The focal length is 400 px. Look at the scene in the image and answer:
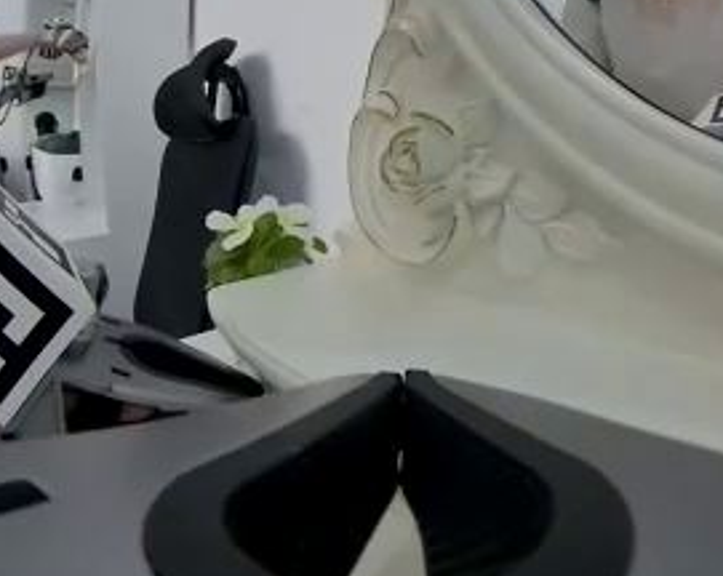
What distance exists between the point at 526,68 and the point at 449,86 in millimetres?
65

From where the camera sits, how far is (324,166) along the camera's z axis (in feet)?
1.737

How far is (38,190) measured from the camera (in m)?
1.859

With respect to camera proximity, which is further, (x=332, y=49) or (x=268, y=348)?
(x=332, y=49)

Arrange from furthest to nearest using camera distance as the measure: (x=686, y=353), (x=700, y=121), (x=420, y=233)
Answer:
(x=420, y=233), (x=686, y=353), (x=700, y=121)

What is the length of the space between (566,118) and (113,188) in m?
1.065

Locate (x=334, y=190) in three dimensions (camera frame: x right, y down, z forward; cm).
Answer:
(-3.7, -12.7, 52.3)

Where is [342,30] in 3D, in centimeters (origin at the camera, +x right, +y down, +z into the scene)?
(-3.1, -31.4, 43.0)

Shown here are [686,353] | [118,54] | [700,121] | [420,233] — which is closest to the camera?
[700,121]

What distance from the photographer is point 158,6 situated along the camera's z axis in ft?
2.779

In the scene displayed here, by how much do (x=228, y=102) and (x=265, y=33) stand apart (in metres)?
0.159

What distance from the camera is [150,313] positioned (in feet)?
2.729

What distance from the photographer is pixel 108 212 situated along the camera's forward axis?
36.89 inches

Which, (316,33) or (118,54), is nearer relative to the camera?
(316,33)

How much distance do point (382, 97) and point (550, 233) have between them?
0.530 feet

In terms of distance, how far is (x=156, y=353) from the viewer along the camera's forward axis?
9.58 inches

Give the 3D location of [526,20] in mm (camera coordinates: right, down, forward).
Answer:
(88, -140, 170)

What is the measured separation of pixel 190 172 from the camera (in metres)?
0.690

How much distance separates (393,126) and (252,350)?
18.1cm

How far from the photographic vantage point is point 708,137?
0.428ft

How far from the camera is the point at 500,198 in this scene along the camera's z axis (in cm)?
23.1

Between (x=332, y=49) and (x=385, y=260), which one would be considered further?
(x=332, y=49)

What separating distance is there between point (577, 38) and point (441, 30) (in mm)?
87
